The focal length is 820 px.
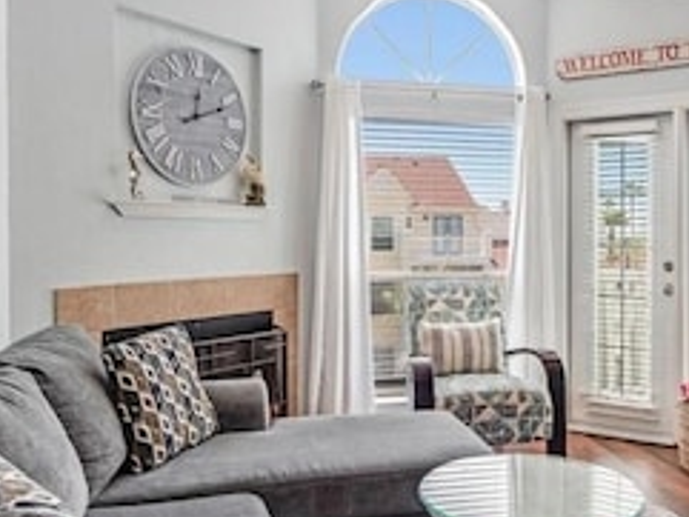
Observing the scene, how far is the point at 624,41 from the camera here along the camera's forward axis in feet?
14.4

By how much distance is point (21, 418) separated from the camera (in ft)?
6.72

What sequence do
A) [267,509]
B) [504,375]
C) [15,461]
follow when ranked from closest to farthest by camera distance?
[15,461] → [267,509] → [504,375]

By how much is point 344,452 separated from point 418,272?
216 centimetres

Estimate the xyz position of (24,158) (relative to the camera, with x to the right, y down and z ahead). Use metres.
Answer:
(-1.26, -0.40, 3.47)

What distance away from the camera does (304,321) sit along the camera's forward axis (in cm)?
448

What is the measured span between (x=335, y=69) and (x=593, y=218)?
1690 millimetres

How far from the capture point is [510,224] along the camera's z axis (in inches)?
185

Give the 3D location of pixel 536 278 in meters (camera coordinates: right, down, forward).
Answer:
(1.12, 0.12, 4.59)

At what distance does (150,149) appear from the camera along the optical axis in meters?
3.90

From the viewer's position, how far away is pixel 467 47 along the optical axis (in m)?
4.73

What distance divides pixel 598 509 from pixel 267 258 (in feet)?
8.84

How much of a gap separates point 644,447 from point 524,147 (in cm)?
181

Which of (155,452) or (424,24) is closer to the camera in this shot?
(155,452)

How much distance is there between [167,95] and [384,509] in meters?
2.29

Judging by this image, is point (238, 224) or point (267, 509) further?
point (238, 224)

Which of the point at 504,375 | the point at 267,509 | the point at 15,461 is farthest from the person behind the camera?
the point at 504,375

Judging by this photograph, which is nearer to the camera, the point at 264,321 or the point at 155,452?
the point at 155,452

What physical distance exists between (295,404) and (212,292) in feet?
2.61

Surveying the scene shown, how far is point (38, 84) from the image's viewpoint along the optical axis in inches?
138

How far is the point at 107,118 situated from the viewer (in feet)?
12.3

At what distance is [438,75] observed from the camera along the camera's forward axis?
4689mm

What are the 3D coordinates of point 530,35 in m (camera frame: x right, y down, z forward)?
(1.11, -1.31, 4.69)
